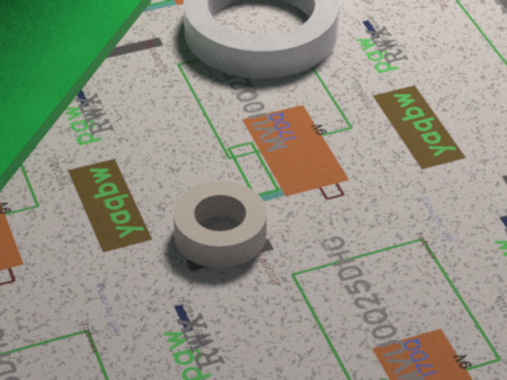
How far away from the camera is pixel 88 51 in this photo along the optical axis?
1087mm

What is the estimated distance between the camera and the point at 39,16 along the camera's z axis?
1.12 metres

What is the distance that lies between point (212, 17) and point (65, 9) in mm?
110

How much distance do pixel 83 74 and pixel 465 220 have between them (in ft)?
0.92

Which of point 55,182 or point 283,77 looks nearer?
point 55,182

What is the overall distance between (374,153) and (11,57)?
260 millimetres

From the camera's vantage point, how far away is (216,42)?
3.527ft

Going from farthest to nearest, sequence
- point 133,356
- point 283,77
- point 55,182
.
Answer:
point 283,77, point 55,182, point 133,356

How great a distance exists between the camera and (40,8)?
1.12 meters

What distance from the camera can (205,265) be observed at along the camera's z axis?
3.129 ft

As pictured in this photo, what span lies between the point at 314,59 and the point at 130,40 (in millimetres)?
132

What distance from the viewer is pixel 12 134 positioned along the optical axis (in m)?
1.02

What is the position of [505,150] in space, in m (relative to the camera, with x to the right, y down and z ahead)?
(0.165, -0.026, 1.032)

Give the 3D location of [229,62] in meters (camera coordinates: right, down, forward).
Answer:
(-0.017, -0.088, 1.081)

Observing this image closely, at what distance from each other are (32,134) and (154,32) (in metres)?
0.14

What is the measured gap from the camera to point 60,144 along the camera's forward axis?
3.393 feet

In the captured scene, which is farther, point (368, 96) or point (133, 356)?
point (368, 96)

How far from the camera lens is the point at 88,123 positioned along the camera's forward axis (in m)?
1.05

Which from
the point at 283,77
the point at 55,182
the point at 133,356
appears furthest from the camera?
the point at 283,77

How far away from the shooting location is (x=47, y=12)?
1.12 meters

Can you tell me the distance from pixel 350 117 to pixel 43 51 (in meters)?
0.22

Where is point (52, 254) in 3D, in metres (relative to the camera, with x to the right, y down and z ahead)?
(-0.123, 0.039, 0.961)

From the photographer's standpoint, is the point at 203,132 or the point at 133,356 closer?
the point at 133,356
